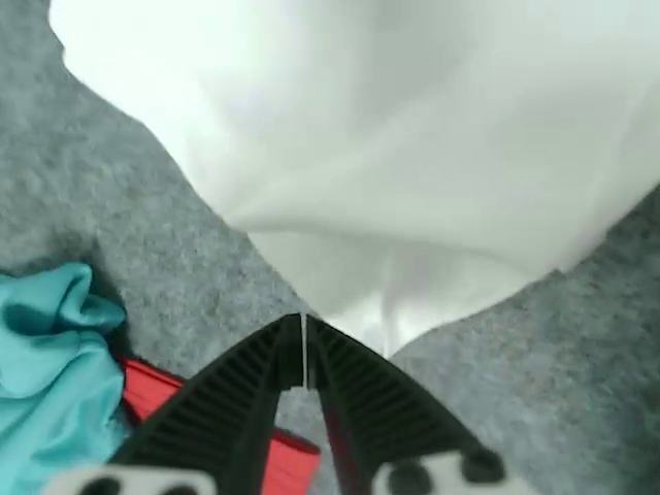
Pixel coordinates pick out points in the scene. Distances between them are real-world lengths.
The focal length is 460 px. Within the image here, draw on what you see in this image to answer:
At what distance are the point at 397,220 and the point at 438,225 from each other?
12 millimetres

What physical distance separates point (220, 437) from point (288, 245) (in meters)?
0.08

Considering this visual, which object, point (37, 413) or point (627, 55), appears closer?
point (627, 55)

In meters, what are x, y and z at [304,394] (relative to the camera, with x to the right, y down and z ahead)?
(-0.008, 0.053, 0.168)

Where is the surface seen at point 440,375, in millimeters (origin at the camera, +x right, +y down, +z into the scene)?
(37, 42, 154)

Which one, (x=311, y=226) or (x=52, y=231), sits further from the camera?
(x=52, y=231)

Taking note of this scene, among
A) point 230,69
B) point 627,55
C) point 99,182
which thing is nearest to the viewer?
point 627,55

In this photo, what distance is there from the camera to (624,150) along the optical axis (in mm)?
125

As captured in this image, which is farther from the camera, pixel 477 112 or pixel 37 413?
pixel 37 413

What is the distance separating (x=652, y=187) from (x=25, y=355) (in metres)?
0.20

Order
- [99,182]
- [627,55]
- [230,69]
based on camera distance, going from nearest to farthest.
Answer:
[627,55] → [230,69] → [99,182]

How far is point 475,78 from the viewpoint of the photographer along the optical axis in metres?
0.13

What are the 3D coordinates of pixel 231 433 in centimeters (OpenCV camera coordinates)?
(-1.8, 3.4, 8.7)

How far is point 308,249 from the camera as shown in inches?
6.05

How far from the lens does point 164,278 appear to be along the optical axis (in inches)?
6.68

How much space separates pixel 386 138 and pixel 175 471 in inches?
4.01

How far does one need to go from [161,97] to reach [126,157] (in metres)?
0.03

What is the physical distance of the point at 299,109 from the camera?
143 millimetres

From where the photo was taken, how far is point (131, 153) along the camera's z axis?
0.524ft

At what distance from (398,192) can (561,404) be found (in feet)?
0.27

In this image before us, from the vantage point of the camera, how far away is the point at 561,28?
0.12m

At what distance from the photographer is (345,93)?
0.14 meters

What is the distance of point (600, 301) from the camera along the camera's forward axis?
0.14 metres
